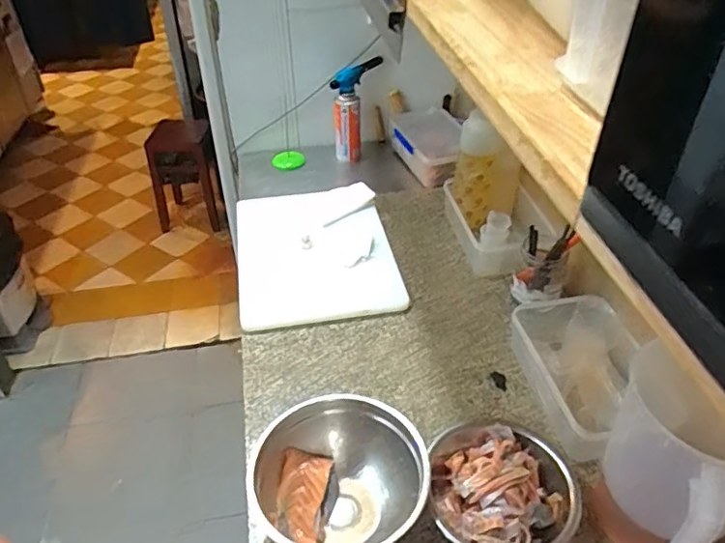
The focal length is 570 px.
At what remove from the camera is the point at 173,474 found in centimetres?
184.2

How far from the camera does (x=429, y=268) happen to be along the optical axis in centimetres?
114.8

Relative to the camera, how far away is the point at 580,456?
803 millimetres

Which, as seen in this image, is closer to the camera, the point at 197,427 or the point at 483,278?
the point at 483,278

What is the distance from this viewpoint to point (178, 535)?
5.559ft

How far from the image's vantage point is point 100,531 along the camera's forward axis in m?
1.71

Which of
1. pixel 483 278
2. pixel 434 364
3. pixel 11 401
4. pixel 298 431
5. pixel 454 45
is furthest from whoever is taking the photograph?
pixel 11 401

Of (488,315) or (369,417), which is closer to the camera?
(369,417)

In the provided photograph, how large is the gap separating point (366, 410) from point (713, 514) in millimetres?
404

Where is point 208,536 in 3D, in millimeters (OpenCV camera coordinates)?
(-455, 783, 1682)

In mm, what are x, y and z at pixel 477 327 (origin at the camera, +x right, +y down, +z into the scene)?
(205, 99, 1018)

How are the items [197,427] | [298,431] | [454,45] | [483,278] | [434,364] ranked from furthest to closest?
[197,427] → [483,278] → [434,364] → [298,431] → [454,45]

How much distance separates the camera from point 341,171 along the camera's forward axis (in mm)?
1528

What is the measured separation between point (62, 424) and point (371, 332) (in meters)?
1.61

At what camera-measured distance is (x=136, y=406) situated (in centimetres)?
211.8

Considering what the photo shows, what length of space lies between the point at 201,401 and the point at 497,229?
1.43m

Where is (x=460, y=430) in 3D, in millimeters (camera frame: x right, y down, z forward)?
(136, 220, 790)

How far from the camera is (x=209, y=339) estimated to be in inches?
92.41

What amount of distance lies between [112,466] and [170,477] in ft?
0.73

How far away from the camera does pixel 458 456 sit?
0.77m

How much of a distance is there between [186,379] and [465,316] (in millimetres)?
1497

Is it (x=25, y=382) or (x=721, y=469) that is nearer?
(x=721, y=469)

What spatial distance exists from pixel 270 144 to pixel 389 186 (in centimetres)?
36.1
